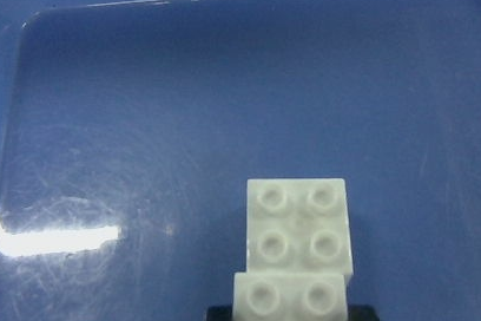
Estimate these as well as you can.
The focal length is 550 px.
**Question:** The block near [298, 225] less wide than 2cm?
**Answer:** No.

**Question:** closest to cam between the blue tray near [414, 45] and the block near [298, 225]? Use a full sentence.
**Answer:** Comparing how far the blue tray near [414, 45] and the block near [298, 225] are from the camera, the nearer is the block.

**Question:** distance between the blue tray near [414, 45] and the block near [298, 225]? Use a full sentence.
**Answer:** Measured in 3D, the distance from the blue tray near [414, 45] to the block near [298, 225] is 10.5cm.

